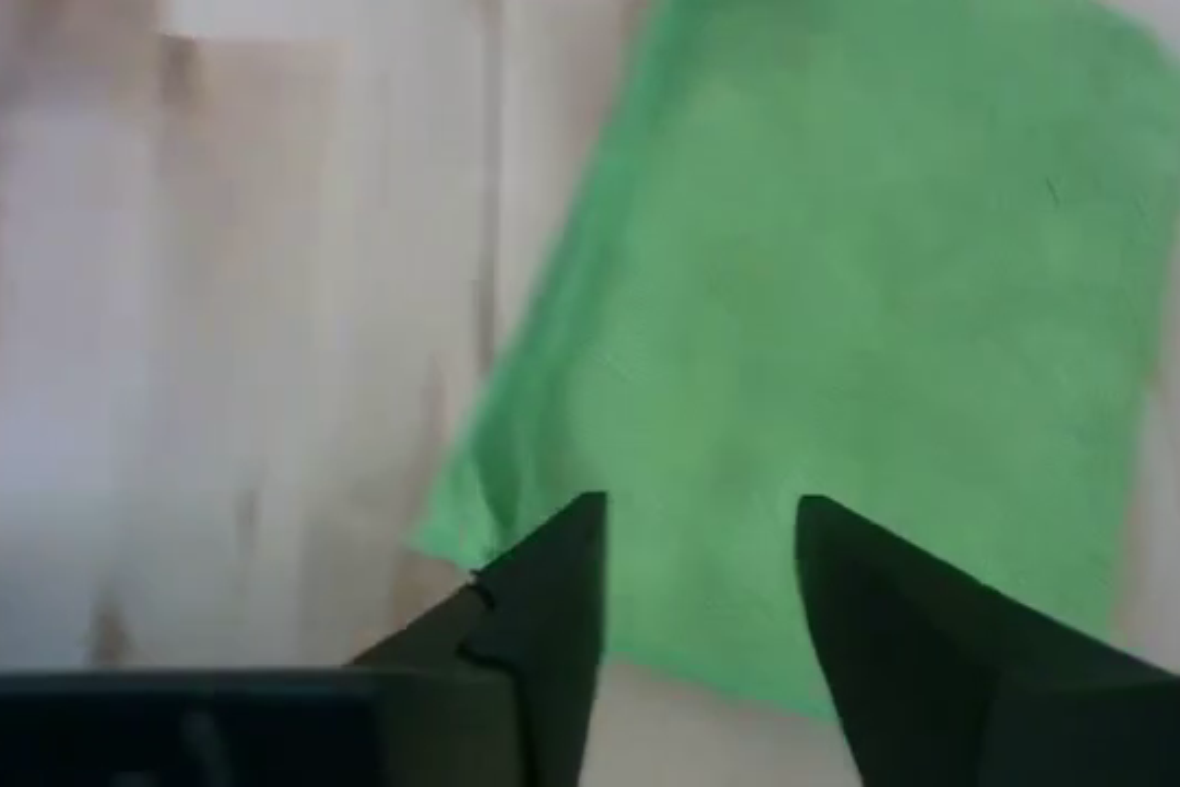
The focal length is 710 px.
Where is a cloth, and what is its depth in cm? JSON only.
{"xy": [844, 315], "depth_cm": 18.2}
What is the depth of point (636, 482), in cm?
17.0
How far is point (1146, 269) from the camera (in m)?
0.192
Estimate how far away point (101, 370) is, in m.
0.164
